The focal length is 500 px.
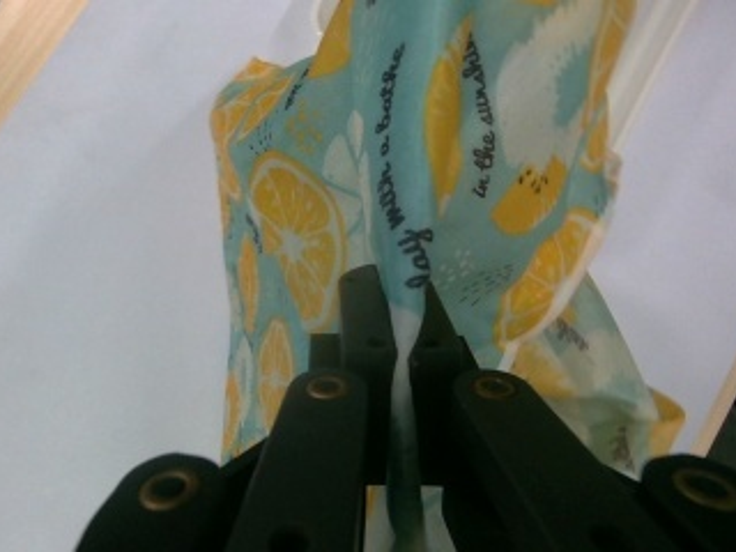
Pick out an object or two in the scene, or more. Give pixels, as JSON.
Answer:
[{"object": "bag", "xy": [442, 182]}]

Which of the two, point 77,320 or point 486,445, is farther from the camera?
point 77,320

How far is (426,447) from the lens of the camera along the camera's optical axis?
0.265ft

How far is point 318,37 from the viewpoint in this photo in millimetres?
346

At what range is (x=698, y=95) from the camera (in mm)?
358

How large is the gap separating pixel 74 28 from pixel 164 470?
38.7 cm

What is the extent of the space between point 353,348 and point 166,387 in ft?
0.885

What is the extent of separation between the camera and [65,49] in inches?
13.10

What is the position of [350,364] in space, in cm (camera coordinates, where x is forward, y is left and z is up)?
(8.1, 0.3, -1.4)

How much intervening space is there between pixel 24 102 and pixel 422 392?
37.5 centimetres

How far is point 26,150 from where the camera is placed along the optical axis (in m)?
0.323

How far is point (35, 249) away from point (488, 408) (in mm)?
344

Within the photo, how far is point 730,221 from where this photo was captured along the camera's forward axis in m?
0.351

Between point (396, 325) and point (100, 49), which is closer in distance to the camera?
point (396, 325)

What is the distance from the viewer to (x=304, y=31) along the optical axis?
34.6 centimetres

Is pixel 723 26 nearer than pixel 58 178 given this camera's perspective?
No

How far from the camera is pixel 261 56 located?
0.342 meters

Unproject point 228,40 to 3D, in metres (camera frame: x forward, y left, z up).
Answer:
(0.341, 0.097, 0.165)
